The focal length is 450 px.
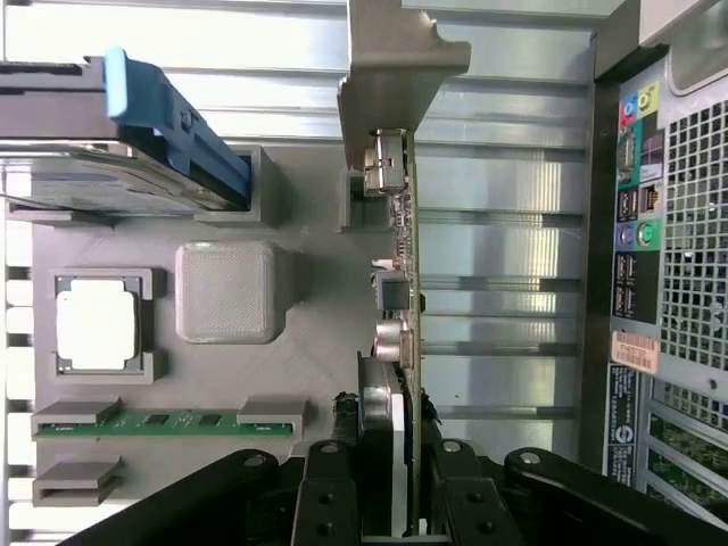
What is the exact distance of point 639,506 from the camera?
8.3 cm

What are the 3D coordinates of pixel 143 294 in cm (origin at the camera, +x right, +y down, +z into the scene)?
(-12.3, 0.9, 24.9)

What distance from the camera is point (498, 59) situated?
266 mm

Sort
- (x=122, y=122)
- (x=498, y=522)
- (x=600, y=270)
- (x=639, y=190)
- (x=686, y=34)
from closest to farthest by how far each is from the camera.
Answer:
(x=498, y=522) < (x=122, y=122) < (x=686, y=34) < (x=639, y=190) < (x=600, y=270)

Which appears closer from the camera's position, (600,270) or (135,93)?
(135,93)

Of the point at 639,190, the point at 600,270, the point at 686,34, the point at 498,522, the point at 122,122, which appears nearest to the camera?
the point at 498,522

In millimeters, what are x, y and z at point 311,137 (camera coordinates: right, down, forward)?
(-31, -84, 266)

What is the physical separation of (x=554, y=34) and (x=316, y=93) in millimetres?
147

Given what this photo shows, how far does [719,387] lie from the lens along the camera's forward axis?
0.181 m

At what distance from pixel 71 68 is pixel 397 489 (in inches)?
5.28

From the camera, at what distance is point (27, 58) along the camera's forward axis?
263mm

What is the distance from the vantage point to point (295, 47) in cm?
26.4

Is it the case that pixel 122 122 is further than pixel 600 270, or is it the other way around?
pixel 600 270

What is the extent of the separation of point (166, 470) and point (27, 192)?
0.171 metres

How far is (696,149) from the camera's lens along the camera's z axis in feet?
0.642

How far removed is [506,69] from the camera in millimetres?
266

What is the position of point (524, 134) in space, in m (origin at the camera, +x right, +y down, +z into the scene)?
(0.097, -0.086, 0.268)

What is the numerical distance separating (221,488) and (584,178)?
0.864 feet

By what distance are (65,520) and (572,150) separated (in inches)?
15.00

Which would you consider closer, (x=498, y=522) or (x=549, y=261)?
(x=498, y=522)

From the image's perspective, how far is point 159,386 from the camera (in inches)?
10.26

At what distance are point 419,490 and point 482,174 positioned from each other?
0.662ft

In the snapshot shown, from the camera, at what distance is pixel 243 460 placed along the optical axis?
100 millimetres
